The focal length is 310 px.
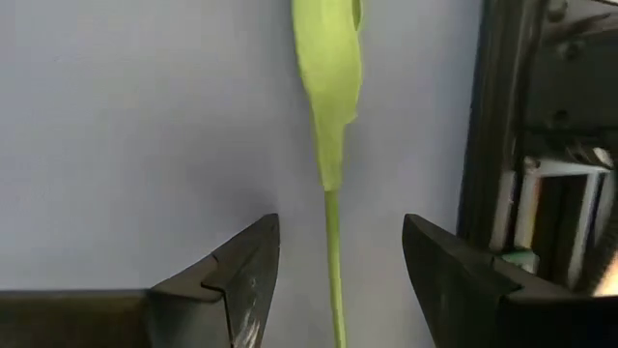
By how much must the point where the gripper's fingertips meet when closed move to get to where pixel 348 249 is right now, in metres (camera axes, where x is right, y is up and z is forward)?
(0.003, -0.010, 0.012)

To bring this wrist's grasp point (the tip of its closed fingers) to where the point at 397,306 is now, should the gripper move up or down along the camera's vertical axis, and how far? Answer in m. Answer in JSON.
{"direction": "down", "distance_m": 0.039}

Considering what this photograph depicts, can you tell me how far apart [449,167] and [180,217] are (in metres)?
0.10

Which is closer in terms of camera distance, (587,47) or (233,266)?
(233,266)

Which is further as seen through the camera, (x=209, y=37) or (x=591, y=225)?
(x=591, y=225)

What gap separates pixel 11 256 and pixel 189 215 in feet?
0.16

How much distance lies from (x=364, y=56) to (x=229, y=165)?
0.193ft

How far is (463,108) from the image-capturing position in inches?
4.87

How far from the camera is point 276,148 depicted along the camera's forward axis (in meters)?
0.10

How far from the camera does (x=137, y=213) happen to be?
0.09 m

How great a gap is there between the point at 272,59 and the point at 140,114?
0.04m

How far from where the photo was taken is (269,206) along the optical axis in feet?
0.35

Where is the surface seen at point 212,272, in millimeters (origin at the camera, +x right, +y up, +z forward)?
(-21, -20, 64)

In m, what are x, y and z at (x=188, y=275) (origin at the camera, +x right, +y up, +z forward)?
(-0.025, -0.020, 0.064)

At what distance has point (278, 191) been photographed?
107 mm

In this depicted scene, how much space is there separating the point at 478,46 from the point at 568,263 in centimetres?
9.4

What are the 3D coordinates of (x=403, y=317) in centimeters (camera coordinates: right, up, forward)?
(4.0, -6.3, 13.7)

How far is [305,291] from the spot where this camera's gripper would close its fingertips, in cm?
3.0

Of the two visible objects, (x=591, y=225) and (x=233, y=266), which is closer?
(x=233, y=266)

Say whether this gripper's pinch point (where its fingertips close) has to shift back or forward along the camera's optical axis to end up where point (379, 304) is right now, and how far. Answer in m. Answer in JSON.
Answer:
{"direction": "forward", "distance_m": 0.022}

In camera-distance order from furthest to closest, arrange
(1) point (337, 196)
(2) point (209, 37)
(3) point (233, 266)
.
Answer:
(1) point (337, 196), (2) point (209, 37), (3) point (233, 266)

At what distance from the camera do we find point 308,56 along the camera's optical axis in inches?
3.55

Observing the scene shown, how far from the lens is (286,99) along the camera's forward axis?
101 mm

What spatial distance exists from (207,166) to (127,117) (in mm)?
26

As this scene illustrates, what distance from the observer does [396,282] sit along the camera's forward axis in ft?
0.43

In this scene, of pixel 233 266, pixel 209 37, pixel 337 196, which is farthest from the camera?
pixel 337 196

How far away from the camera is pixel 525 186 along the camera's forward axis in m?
0.12
